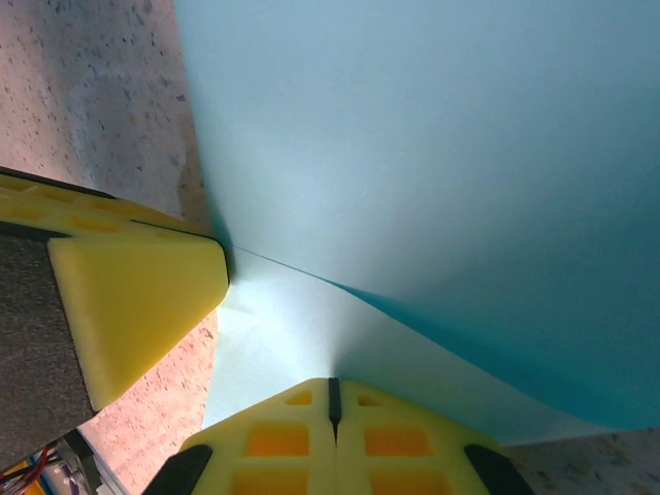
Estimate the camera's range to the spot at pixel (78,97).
0.13 meters
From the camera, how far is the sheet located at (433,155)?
0.06 meters
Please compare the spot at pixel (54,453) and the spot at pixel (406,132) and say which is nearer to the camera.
the spot at pixel (406,132)
